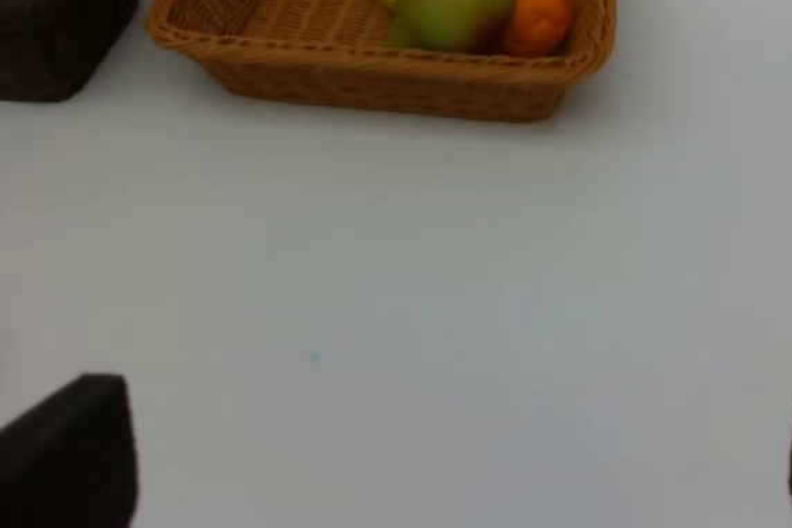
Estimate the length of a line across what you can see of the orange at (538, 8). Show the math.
True size ≈ 3.9 cm
Endpoints: (516, 6), (571, 11)
Size in pixels = √((571 - 516)² + (11 - 6)²) = 55 px
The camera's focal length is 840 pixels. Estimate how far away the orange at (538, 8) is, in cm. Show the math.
Distance from the camera = focal length · true size / size in pixels = 840 · 3.9 / 55 = 59.6 cm
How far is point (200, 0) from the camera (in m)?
0.593
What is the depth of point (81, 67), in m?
0.600
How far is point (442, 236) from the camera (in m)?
0.505
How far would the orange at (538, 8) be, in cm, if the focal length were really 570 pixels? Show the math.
Distance from the camera = focal length · true size / size in pixels = 570 · 3.9 / 55 = 40.4 cm
